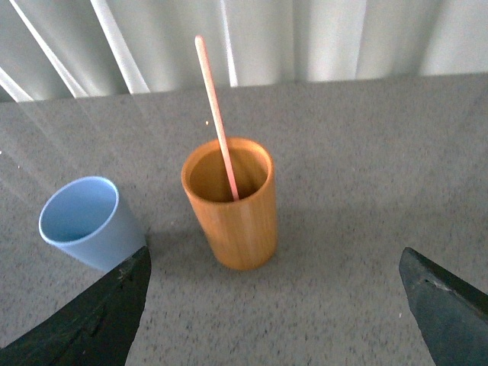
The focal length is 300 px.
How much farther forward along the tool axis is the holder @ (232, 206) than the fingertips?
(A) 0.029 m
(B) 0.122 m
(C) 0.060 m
(B)
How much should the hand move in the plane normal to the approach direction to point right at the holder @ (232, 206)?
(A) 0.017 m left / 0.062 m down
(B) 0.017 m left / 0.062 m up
(A)
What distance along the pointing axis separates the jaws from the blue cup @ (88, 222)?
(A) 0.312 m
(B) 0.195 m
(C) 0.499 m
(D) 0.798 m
(B)
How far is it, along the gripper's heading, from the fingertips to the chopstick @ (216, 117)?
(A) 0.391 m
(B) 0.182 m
(B)
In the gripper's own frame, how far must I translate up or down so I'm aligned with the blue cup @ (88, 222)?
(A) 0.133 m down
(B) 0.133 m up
(A)
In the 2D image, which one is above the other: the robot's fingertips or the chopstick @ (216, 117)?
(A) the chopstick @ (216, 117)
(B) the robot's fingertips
(A)
